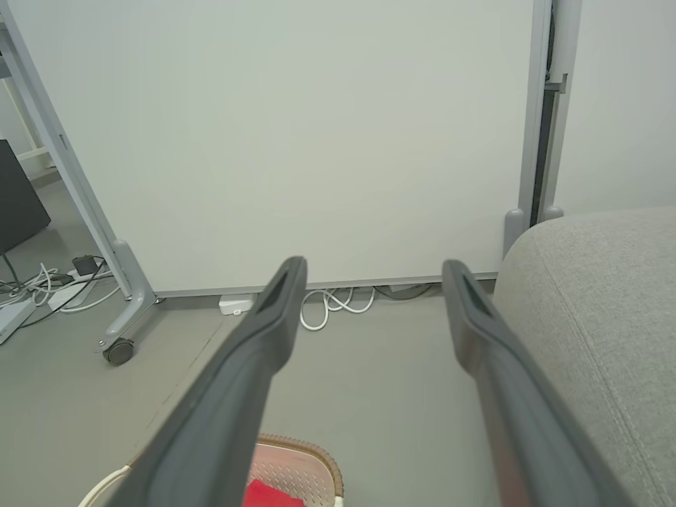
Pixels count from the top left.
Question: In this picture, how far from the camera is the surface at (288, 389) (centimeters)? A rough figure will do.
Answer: 72 cm

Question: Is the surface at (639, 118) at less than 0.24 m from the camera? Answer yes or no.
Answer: No

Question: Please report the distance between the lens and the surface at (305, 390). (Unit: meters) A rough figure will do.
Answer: 0.70 m

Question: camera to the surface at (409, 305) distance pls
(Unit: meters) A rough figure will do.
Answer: 0.87 m

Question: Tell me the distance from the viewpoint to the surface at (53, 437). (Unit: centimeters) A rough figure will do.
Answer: 72 cm

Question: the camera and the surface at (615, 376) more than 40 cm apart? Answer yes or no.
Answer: No

